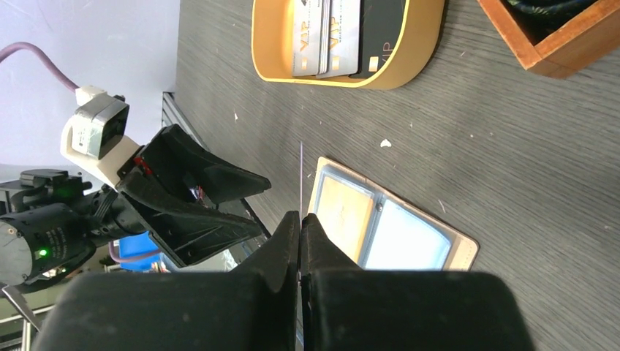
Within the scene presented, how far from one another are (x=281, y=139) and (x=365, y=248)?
16.9 centimetres

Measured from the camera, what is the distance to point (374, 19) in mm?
238

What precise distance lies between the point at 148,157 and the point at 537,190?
0.300 meters

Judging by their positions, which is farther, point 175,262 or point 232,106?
point 232,106

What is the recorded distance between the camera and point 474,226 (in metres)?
0.199

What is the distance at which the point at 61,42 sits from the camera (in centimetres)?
61.7

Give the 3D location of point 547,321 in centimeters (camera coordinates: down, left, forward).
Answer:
(7.8, -13.2, 17.1)

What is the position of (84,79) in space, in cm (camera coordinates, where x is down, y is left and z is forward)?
(-21.5, 47.7, 67.3)

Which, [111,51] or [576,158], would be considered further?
[111,51]

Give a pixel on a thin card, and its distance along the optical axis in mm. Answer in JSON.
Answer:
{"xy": [300, 176], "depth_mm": 349}

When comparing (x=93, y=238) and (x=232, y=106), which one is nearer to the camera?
(x=93, y=238)

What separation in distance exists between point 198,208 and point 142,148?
0.089 meters

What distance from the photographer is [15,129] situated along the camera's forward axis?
653mm

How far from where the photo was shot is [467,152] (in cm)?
19.8

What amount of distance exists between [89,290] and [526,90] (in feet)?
0.674

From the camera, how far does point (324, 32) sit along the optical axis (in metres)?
0.275

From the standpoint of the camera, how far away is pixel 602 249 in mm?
150

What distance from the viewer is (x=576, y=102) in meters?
0.153
